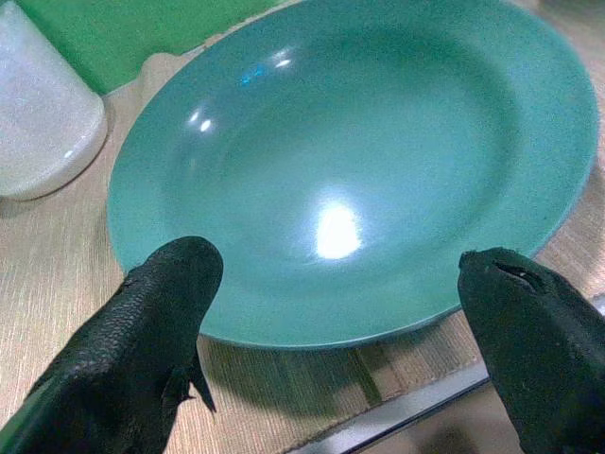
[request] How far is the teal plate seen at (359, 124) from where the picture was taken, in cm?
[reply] 20.2 cm
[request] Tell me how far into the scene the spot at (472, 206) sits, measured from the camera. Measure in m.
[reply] 0.150 m
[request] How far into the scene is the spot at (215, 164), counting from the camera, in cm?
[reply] 21.8 cm
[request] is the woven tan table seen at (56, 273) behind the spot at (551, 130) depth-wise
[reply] yep
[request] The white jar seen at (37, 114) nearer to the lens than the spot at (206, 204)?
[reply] nope
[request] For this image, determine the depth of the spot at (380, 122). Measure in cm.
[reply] 19.7 cm
